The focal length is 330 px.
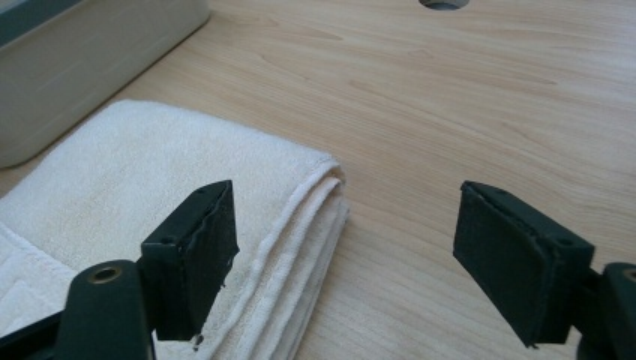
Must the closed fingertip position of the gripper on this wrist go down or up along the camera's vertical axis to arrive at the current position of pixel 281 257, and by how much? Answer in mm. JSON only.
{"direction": "down", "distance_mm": 26}

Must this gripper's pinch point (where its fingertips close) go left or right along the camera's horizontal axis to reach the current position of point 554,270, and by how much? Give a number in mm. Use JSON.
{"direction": "right", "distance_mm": 37}

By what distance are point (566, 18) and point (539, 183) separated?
192 mm

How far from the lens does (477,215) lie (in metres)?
0.085

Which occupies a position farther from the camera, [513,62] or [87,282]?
[513,62]

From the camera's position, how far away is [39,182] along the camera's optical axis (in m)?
0.163

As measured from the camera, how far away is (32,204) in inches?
6.10

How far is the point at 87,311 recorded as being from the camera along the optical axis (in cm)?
5.3

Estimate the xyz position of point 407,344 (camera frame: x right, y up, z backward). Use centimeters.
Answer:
(4.1, -7.6, -14.9)

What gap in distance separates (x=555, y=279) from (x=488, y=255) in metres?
0.018

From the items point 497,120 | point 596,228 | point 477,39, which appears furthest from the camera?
point 477,39

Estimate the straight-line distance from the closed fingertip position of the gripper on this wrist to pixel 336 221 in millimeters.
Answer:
51

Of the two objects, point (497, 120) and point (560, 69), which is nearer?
point (497, 120)

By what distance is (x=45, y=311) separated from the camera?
0.129m

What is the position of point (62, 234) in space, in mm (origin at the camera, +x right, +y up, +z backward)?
(-114, -25, -144)

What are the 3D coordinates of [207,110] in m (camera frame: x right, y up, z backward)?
(-0.087, 0.055, -0.258)

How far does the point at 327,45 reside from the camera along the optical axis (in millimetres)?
294

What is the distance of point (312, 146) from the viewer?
225 millimetres

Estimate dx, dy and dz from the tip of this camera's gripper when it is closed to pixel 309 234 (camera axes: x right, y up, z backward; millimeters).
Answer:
(-12, -18, -33)

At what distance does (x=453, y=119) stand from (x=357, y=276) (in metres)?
0.132

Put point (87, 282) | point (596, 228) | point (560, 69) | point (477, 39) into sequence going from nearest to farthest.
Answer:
point (87, 282) → point (596, 228) → point (560, 69) → point (477, 39)

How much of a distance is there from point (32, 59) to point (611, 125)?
38.5cm

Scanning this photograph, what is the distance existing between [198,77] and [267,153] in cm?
17.4

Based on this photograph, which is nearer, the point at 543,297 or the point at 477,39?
the point at 543,297

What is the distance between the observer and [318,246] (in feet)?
0.481

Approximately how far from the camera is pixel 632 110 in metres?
0.217

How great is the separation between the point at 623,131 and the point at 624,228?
0.076m
